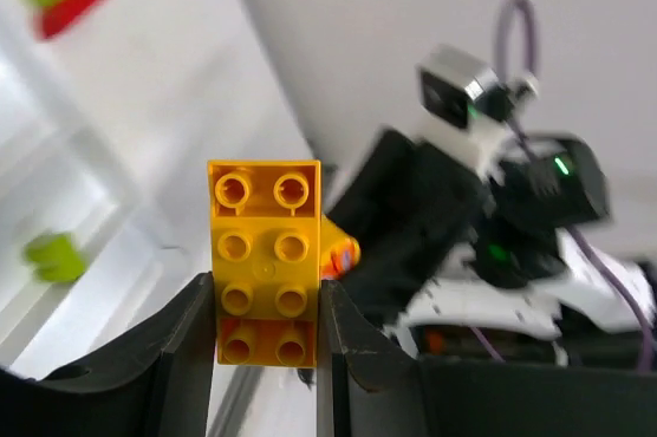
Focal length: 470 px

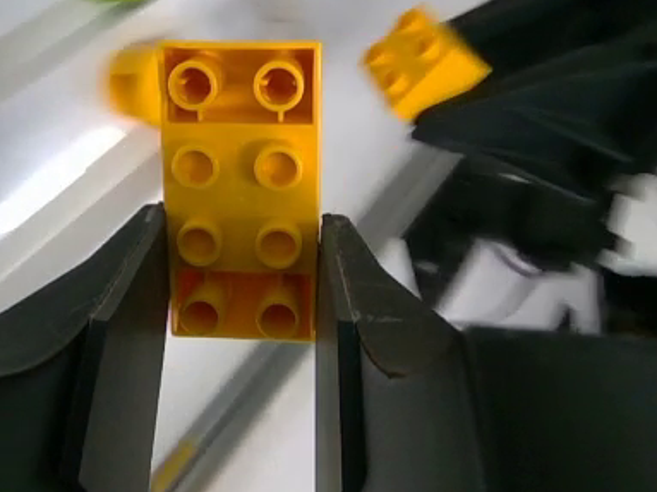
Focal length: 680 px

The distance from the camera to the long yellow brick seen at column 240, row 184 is 13.5 centimeters.
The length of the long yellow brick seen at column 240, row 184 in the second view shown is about 6.0 centimeters.
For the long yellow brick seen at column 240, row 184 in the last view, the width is 3.1 centimeters.
